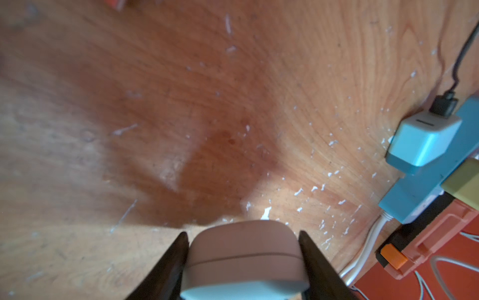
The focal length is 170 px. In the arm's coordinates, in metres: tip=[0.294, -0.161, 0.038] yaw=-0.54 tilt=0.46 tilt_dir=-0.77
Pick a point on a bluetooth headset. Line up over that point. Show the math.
Bluetooth headset: pixel (243, 249)
Spot straight below the gripper: (228, 210)
Offset right in the image: about -0.006 m (measured in the arm's xy plane; from this camera angle, the point appears right of the landing spot)
Offset up in the image: about 0.022 m (measured in the arm's xy plane; from this camera angle, the point appears below the landing spot)
Image right, in the arm's axes = (cos(yaw), sin(yaw)) = (cos(-0.54), sin(-0.54)) = (0.858, -0.514)
Image up, in the arm's axes = (-sin(yaw), cos(yaw)) = (0.514, 0.858)
Move = offset right * image right + offset up * image up = -0.006 * (0.858, -0.514) + 0.022 * (0.514, 0.858) = (0.006, 0.022) m
New position = tip + move = (0.294, -0.161) + (0.006, 0.022) = (0.300, -0.139) m
Distance to move = sqrt(0.006^2 + 0.022^2) = 0.023 m
Lined up before moving (within 0.02 m)? 0.023 >= 0.02, so no
